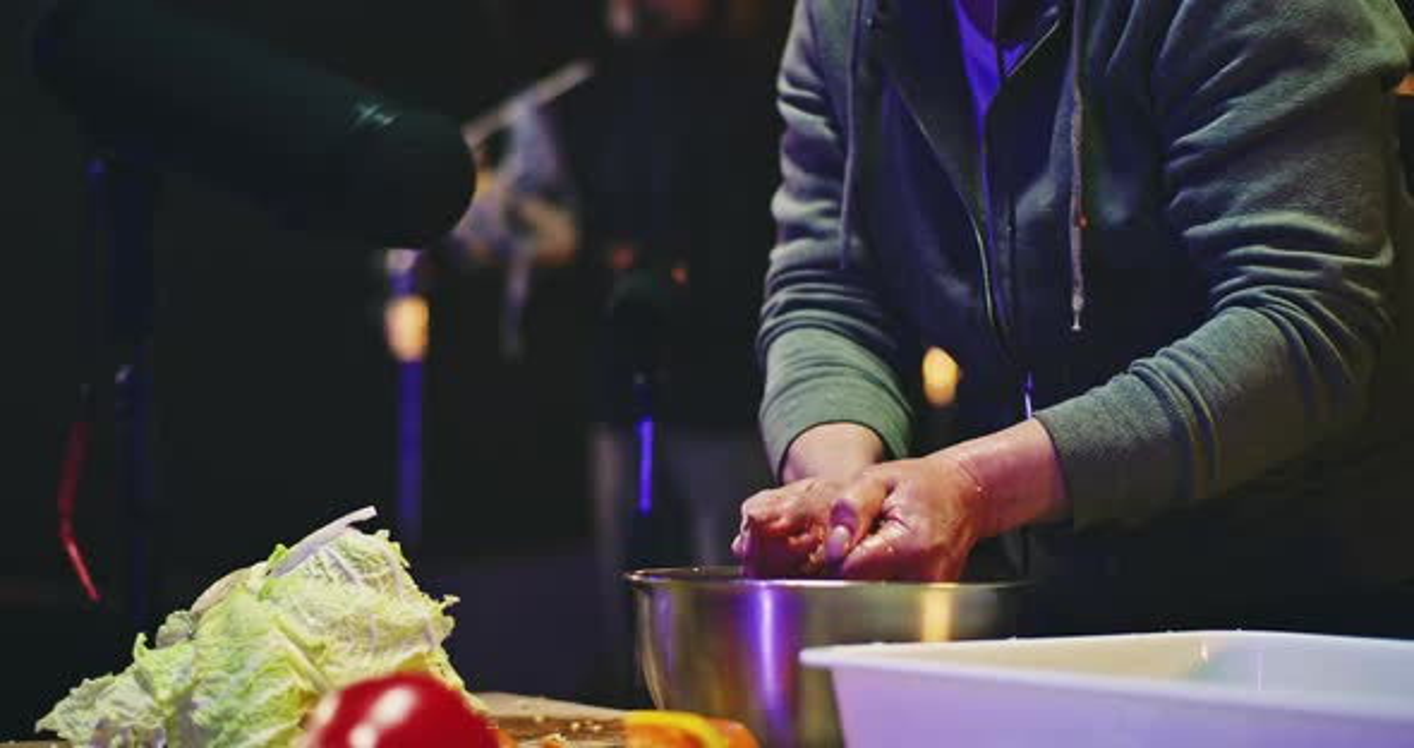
nearest pick (the hoodie zipper @ (x=993, y=233), the metal bowl rim @ (x=739, y=581)): metal bowl rim
the metal bowl rim @ (x=739, y=581) max extent (m): 0.26
